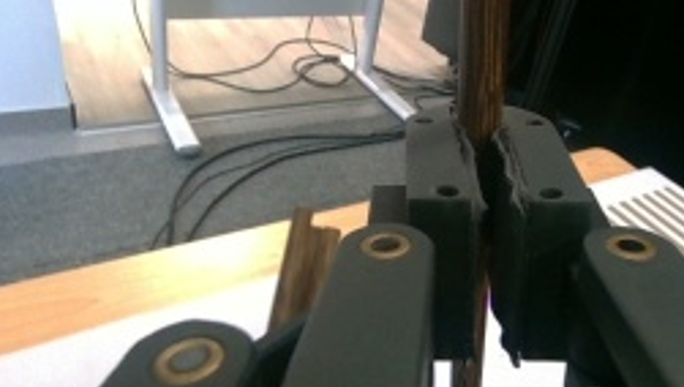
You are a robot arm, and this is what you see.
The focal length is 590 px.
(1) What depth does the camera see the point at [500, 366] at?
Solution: Looks like 43.9cm.
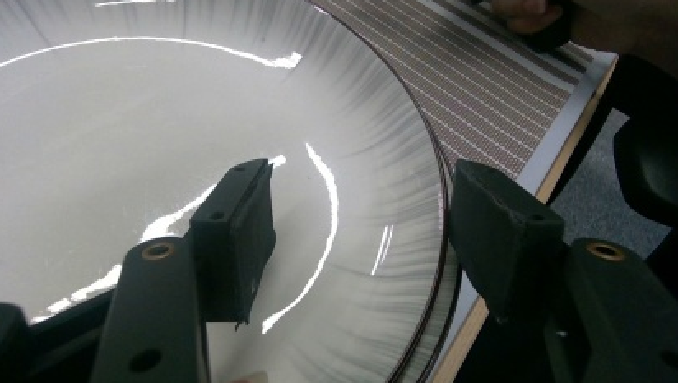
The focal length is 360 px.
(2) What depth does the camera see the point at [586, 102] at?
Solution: Looks like 24.5cm.
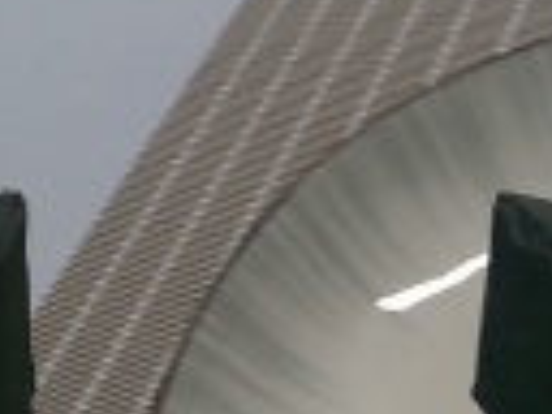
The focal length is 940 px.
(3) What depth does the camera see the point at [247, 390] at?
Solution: Looks like 15.9cm.
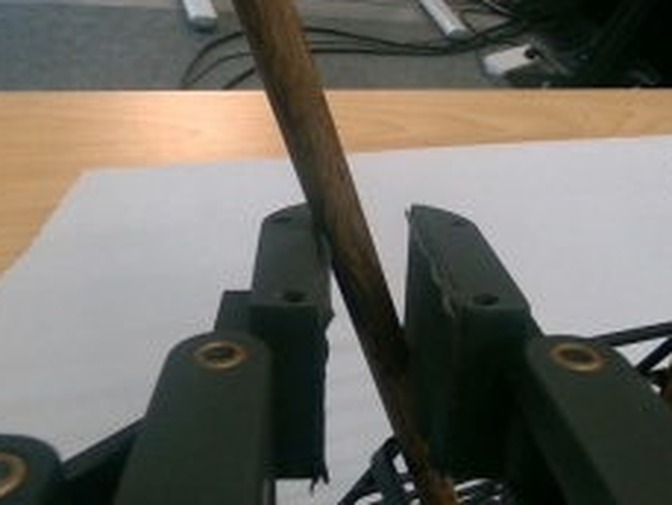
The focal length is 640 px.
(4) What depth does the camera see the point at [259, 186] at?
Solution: Looks like 33.4cm.
